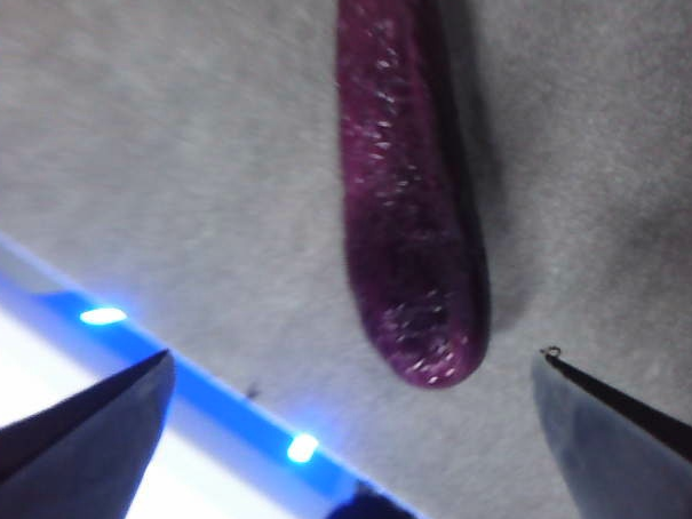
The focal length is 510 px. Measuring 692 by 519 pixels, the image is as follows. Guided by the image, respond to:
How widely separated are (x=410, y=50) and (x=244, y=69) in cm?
7.3

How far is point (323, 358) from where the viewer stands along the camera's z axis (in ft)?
0.676

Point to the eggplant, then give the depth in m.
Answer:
[407, 208], 0.153 m

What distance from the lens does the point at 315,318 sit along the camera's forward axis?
0.671ft

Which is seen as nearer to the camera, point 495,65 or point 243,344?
point 495,65

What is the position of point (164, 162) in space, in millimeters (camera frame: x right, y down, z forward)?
(-73, -39, 211)

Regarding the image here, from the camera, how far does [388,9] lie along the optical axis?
6.07 inches

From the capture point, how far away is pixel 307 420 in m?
0.212

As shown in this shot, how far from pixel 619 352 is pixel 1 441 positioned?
17.7 centimetres

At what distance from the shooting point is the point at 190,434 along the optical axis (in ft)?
0.744

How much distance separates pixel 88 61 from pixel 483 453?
0.724ft

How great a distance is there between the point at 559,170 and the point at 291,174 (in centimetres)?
9.7

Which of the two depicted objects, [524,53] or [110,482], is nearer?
[110,482]

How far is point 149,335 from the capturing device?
0.225 metres

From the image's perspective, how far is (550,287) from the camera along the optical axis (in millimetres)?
180

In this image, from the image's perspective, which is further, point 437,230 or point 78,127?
point 78,127

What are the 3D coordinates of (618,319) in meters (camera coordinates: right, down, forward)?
(0.094, 0.021, 0.176)

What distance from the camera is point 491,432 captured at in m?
0.193
